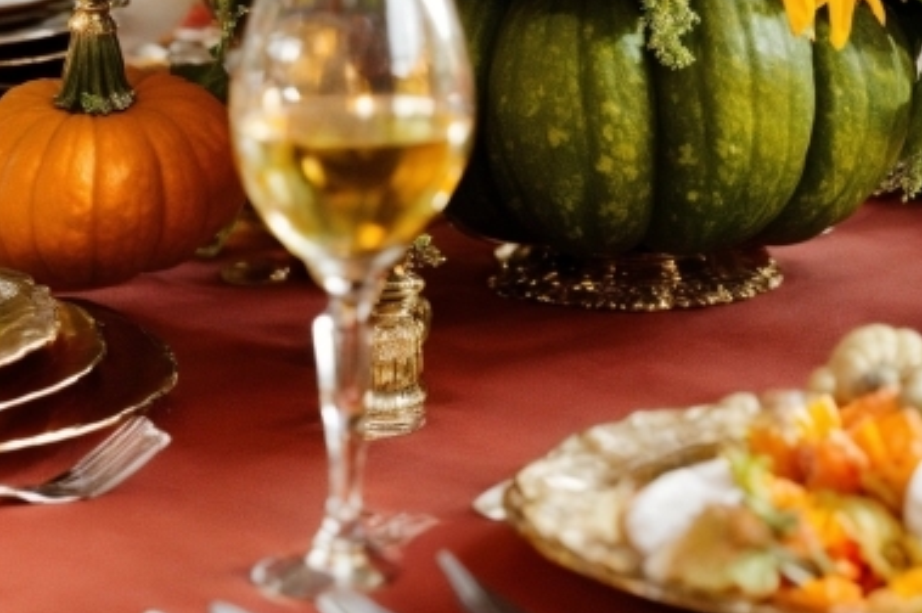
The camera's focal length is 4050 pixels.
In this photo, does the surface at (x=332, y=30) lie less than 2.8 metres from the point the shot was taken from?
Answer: Yes.
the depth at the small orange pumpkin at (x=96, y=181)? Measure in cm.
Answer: 157.7 centimetres.
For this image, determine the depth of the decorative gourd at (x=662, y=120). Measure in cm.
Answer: 154.4 centimetres.
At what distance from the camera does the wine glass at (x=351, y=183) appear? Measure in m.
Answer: 1.289 metres.
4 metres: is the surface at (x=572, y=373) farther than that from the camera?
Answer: No.
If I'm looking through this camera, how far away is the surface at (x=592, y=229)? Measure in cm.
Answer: 155.1 centimetres.
